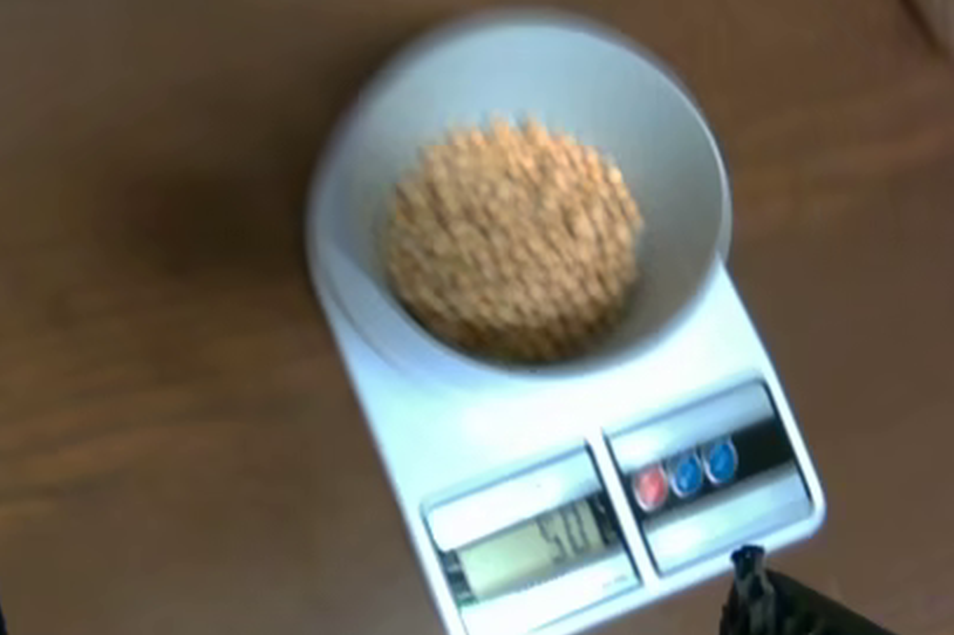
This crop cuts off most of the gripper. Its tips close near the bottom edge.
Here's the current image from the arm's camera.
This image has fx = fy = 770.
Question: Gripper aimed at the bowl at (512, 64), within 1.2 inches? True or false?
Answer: false

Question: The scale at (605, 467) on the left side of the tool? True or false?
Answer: false

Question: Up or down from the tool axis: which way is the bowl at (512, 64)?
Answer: up

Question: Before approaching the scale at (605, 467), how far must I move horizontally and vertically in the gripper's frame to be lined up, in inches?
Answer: 3.5 inches to the right and 3.7 inches down

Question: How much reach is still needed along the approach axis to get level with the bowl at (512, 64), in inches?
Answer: 8.1 inches

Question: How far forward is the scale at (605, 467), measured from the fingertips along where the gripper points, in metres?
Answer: 0.162 metres

